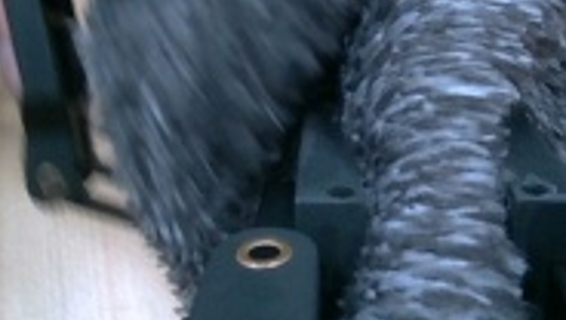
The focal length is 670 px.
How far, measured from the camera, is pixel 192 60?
86 millimetres

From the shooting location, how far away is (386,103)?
0.084 metres

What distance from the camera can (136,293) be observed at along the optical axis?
24.5 cm

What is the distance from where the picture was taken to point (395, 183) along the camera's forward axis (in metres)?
0.079

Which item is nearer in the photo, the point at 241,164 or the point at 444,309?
the point at 444,309

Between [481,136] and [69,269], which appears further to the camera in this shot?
[69,269]

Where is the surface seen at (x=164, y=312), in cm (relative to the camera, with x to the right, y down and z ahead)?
(-3.9, 5.1, 23.9)

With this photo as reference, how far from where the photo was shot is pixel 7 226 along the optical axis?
0.269 metres

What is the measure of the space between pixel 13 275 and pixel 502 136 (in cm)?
21.8

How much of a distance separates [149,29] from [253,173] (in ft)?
0.078

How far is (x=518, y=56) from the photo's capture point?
0.272 feet

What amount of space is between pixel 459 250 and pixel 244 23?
38 mm

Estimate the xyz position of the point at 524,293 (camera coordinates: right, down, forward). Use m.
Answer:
(0.027, 0.015, 0.072)

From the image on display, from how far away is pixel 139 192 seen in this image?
9.7 centimetres

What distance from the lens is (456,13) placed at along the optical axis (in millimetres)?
84

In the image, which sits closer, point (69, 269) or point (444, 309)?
point (444, 309)

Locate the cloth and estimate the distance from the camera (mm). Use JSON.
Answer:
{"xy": [502, 35], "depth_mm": 83}
